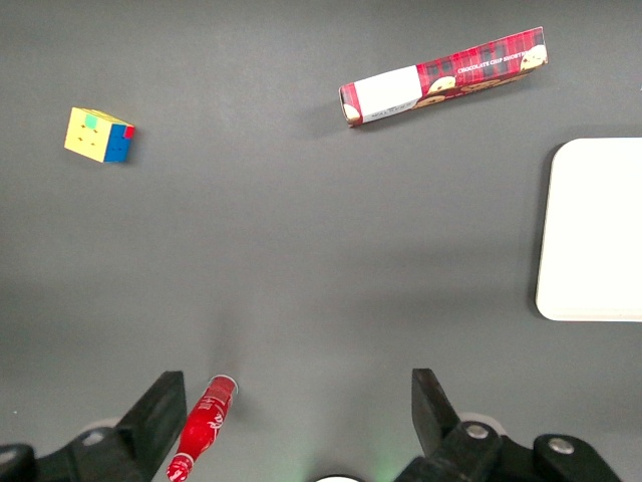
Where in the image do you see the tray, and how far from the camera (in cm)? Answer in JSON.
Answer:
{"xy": [594, 231], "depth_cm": 56.3}

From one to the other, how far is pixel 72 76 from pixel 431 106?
499 millimetres

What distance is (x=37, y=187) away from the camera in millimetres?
572

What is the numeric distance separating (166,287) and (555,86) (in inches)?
24.89

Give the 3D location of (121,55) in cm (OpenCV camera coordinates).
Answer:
(-27.5, -26.0, 52.7)

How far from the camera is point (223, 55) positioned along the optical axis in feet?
1.724

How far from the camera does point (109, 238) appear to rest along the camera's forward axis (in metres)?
0.588

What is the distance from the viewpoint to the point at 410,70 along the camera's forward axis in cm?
45.9

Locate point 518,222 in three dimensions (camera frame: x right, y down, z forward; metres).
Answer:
(0.286, -0.035, 0.571)

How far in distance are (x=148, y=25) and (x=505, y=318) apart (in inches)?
26.00

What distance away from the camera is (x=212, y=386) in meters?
0.581

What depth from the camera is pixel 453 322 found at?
60.4 centimetres

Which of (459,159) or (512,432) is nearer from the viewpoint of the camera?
(459,159)

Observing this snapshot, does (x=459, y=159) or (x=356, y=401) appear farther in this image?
(x=356, y=401)

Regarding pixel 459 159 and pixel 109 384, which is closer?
pixel 459 159

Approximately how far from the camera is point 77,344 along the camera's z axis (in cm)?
63.2

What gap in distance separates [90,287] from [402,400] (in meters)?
0.531

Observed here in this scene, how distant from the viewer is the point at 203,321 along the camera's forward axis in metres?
0.619
